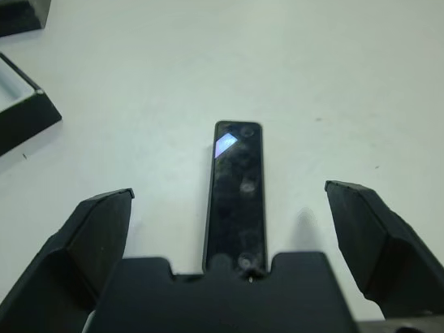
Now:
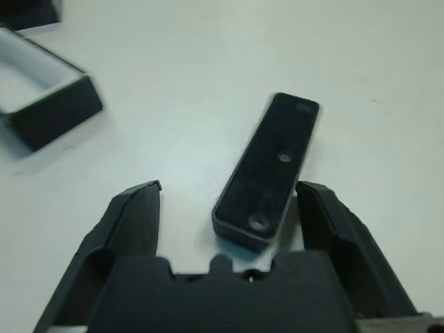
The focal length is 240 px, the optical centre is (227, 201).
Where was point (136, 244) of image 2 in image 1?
on the gripper
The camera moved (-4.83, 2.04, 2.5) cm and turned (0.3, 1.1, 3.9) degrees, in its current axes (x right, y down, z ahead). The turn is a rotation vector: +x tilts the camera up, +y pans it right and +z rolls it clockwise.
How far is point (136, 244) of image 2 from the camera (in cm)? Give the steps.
In image 1: it moves with the camera, so can't triangulate
Depth by eye ≈ 9.1 cm
